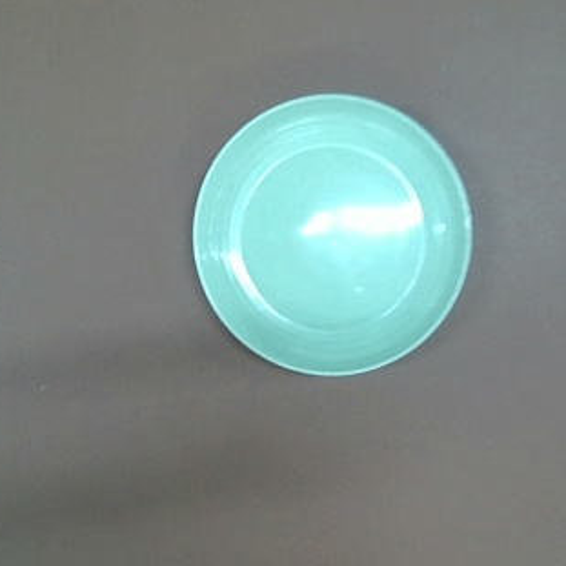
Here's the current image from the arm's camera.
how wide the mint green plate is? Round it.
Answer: 0.20 meters
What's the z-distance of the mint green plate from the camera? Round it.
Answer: 0.52 meters
